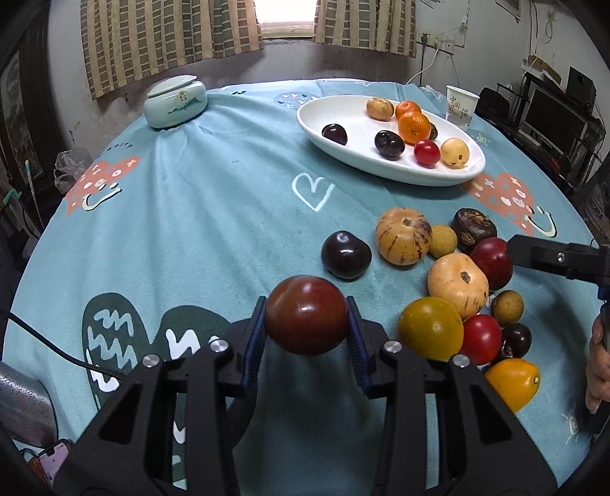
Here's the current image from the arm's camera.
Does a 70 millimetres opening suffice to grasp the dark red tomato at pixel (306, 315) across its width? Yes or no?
yes

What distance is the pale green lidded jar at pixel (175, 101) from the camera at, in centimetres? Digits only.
32.3

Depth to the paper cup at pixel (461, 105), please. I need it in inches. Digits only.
12.5

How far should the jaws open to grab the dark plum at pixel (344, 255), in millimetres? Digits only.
33

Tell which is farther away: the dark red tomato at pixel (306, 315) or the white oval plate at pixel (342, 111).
white oval plate

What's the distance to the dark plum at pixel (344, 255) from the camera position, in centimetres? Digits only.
14.4

